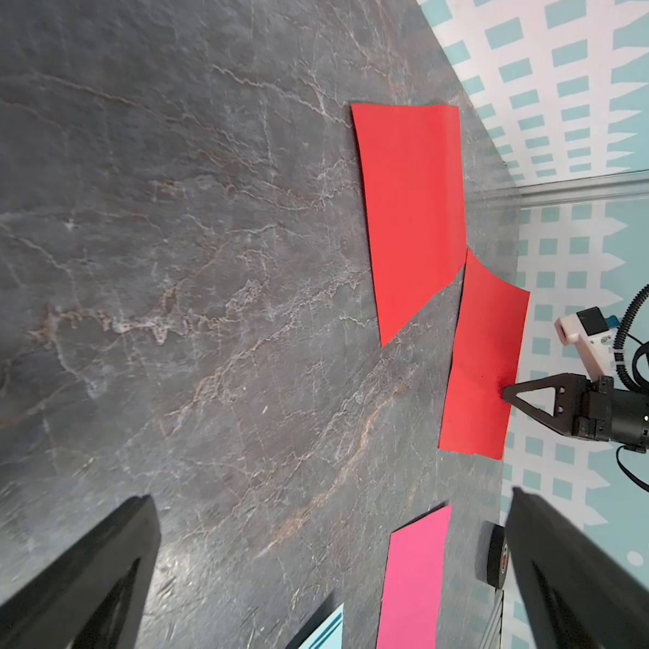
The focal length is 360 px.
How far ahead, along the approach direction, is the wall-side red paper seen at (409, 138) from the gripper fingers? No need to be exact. 0.24 meters in the pointing direction.
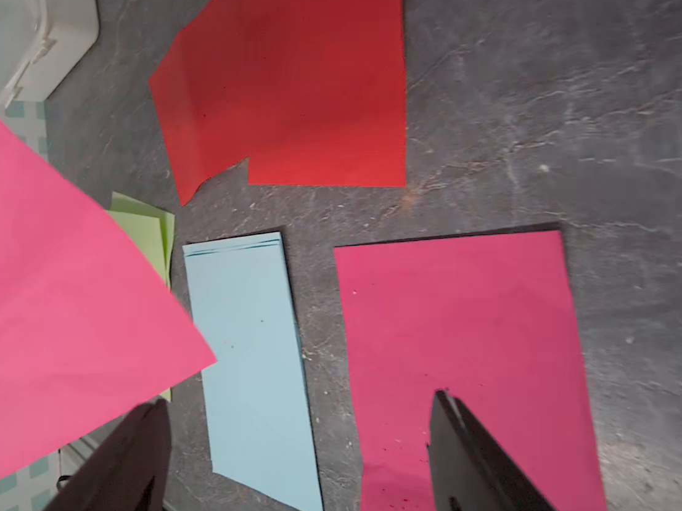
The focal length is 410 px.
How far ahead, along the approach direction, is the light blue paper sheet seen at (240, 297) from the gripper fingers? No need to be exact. 0.25 meters in the pointing direction.
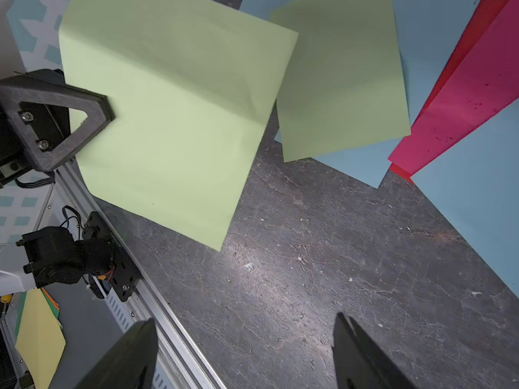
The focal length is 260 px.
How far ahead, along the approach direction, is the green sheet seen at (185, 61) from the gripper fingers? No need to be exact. 0.12 meters in the pointing direction.
